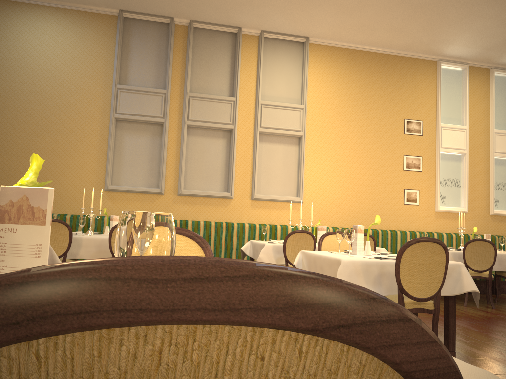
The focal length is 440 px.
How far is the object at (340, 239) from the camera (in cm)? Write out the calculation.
Opposite edges: (340, 229), (340, 252)
True span ≈ 22.7 cm
Span in the image = 252 - 229 = 23 px
Depth = focal length × true span / span in the image = 440 × 22.7 / 23 = 434.3 cm
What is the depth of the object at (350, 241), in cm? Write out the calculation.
Opposite edges: (352, 229), (348, 256)
True span ≈ 23.8 cm
Span in the image = √((352 - 348)² + (256 - 229)²) = 27 px
Depth = focal length × true span / span in the image = 440 × 23.8 / 27 = 387.9 cm
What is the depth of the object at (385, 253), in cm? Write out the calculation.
Opposite edges: (374, 253), (396, 253)
True span ≈ 22.3 cm
Span in the image = 396 - 374 = 22 px
Depth = focal length × true span / span in the image = 440 × 22.3 / 22 = 446.0 cm
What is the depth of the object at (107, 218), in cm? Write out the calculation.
Opposite edges: (104, 207), (107, 226)
True span ≈ 25.7 cm
Span in the image = √((107 - 104)² + (226 - 207)²) = 19 px
Depth = focal length × true span / span in the image = 440 × 25.7 / 19 = 595.2 cm
